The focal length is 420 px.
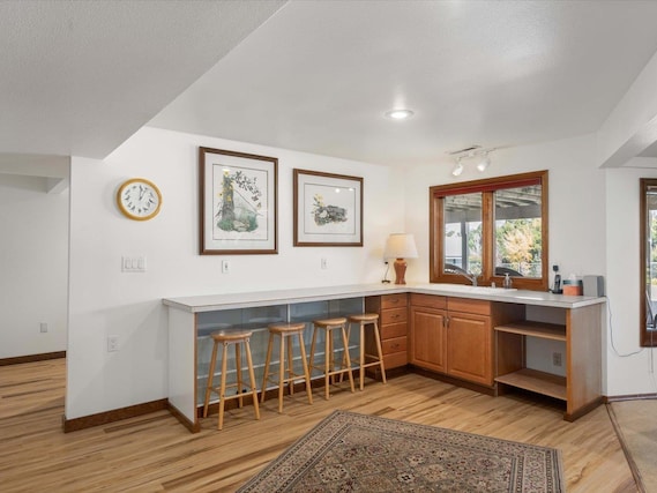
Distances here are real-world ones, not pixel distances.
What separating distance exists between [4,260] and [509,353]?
225 inches

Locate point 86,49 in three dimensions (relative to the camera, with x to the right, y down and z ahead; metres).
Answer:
(-0.82, -0.67, 1.43)

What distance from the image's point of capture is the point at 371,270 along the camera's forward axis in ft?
16.1

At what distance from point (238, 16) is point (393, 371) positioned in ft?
12.4

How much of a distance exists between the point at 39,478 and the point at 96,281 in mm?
1313

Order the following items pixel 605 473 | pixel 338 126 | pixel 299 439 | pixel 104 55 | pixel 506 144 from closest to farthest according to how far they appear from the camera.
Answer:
pixel 104 55 < pixel 605 473 < pixel 299 439 < pixel 338 126 < pixel 506 144

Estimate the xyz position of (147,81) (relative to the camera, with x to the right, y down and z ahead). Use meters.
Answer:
(-0.74, -0.67, 1.73)

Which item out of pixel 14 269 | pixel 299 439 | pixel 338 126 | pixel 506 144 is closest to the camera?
pixel 299 439

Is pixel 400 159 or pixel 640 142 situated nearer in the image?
pixel 640 142

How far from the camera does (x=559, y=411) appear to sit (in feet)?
10.9

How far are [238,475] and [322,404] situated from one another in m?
1.23

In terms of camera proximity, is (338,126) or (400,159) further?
(400,159)

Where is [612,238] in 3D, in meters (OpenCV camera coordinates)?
(2.41, -0.07, 3.56)

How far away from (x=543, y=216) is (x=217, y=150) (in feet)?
10.00

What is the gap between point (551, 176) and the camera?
3.89 meters

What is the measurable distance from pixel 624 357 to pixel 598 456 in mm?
1335

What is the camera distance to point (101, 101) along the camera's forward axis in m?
1.95

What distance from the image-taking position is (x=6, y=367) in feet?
16.2

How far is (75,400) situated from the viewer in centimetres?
308

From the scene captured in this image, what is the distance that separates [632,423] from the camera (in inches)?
122

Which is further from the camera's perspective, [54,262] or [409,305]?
[54,262]

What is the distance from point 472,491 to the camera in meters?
2.23

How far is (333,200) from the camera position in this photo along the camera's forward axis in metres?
4.54
